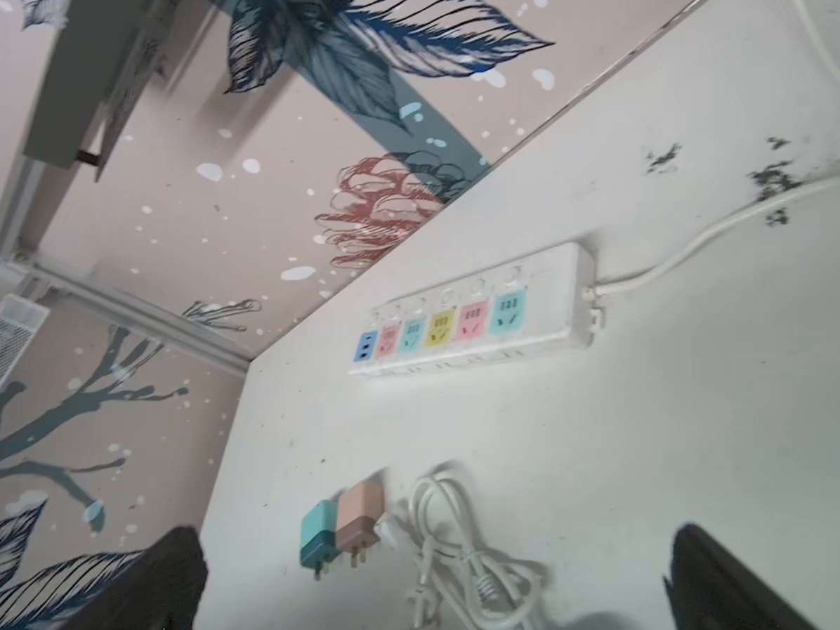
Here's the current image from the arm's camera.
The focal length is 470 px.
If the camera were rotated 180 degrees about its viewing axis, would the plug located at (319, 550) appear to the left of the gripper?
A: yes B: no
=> B
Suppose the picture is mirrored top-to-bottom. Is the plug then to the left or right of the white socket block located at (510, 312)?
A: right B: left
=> B
